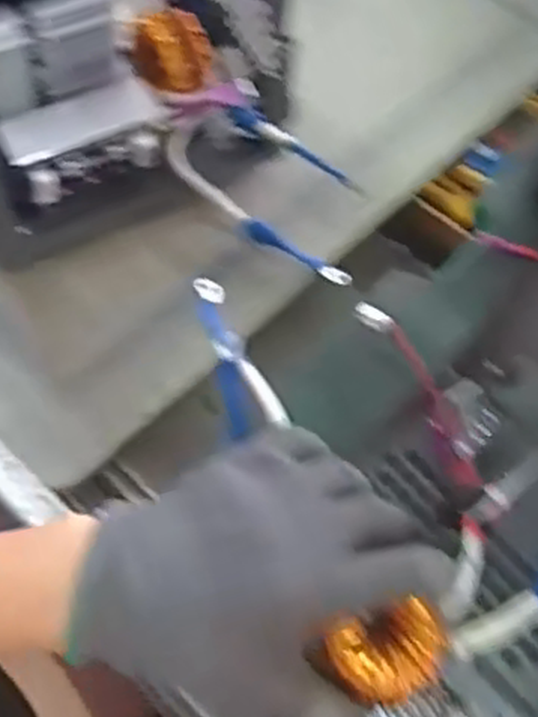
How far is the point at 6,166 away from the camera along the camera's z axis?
0.51 metres

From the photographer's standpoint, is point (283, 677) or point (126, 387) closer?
point (283, 677)

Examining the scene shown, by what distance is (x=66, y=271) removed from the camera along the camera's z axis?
0.55m

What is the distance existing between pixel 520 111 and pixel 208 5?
26.3 cm

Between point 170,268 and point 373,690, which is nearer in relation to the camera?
point 373,690

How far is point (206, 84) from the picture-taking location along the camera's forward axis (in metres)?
0.57

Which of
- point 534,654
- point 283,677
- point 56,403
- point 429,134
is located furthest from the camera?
point 429,134

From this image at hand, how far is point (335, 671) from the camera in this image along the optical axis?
0.38 m

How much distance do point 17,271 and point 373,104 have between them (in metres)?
0.34

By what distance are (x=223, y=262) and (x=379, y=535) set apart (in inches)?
9.53

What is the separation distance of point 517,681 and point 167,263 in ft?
1.01

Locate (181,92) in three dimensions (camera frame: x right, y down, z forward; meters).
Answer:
(-0.057, -0.174, 0.564)

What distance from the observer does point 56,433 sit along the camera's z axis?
20.22 inches

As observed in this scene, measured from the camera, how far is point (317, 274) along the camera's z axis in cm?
57.9

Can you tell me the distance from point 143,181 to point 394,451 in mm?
231

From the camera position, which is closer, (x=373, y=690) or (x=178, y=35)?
(x=373, y=690)

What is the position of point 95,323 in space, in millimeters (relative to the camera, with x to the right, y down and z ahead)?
(-107, -22, 543)

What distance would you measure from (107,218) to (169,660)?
0.29 meters

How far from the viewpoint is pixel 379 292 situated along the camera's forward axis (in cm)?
58.3

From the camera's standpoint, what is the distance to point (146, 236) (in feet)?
1.85

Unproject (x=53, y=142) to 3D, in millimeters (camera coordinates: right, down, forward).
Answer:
(-131, -131, 523)

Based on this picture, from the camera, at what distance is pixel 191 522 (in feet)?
1.22

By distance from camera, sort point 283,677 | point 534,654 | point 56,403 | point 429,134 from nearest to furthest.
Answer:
point 283,677 → point 534,654 → point 56,403 → point 429,134
